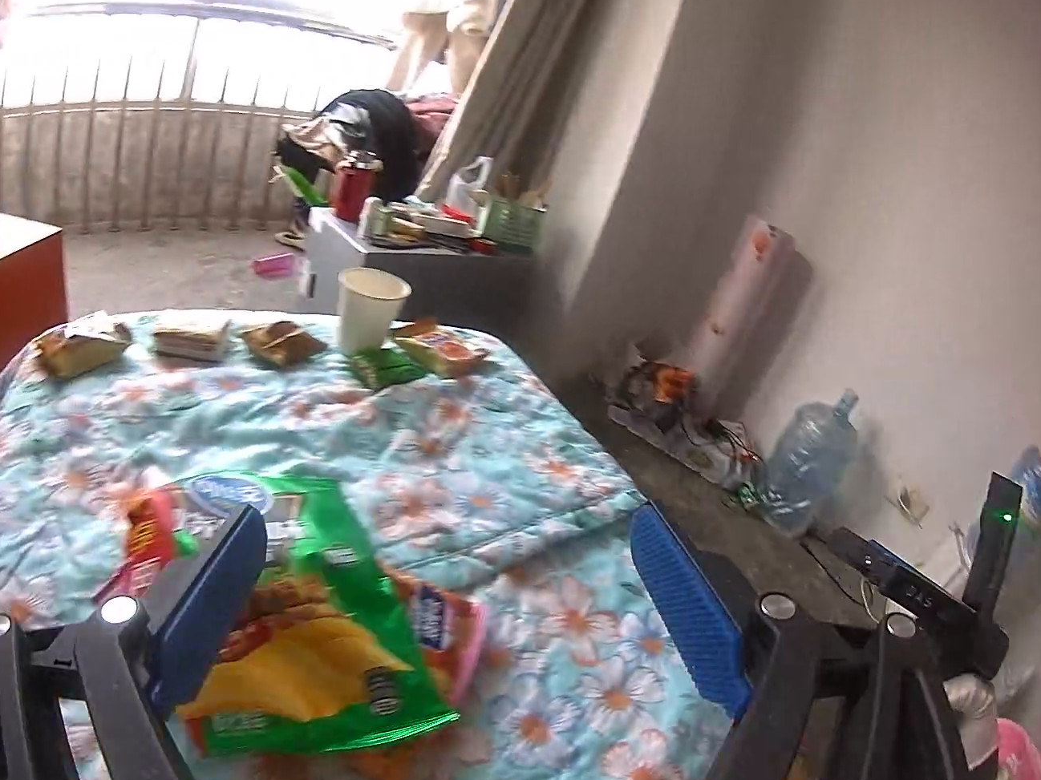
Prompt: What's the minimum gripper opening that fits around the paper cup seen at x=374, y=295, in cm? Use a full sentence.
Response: To grasp the paper cup seen at x=374, y=295, the gripper must open about 6.3cm.

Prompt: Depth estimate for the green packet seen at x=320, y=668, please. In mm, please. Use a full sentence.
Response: The green packet seen at x=320, y=668 appears at a camera distance of 212mm.

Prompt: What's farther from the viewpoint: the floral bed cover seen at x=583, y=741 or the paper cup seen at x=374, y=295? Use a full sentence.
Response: Between the floral bed cover seen at x=583, y=741 and the paper cup seen at x=374, y=295, the object deeper in the scene is the paper cup.

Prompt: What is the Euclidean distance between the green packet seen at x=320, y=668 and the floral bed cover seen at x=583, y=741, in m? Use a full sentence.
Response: The 3D distance between the green packet seen at x=320, y=668 and the floral bed cover seen at x=583, y=741 comes to 0.175m.

